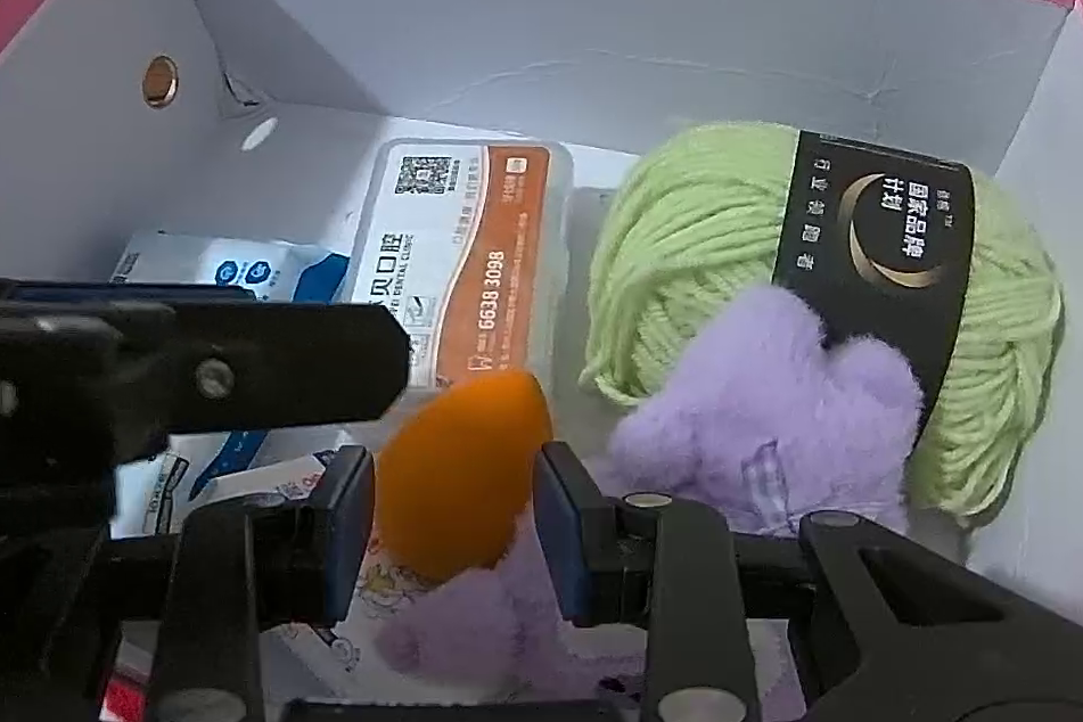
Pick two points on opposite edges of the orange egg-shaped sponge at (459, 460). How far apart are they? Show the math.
Actual size: about 4.8 cm
Opposite edges: (418, 579), (490, 372)
Size in pixels = sqrt((490 - 418)^2 + (579 - 372)^2) = 219 px
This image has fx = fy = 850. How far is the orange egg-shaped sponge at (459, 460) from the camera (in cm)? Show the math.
Distance from the camera = focal length * actual size / size in pixels = 850 * 4.8 / 219 = 18.6 cm
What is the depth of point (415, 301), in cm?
22.1
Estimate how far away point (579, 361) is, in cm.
22.2
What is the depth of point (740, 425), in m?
0.15
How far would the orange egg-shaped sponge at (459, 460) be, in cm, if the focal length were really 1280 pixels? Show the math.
Distance from the camera = focal length * actual size / size in pixels = 1280 * 4.8 / 219 = 28.1 cm
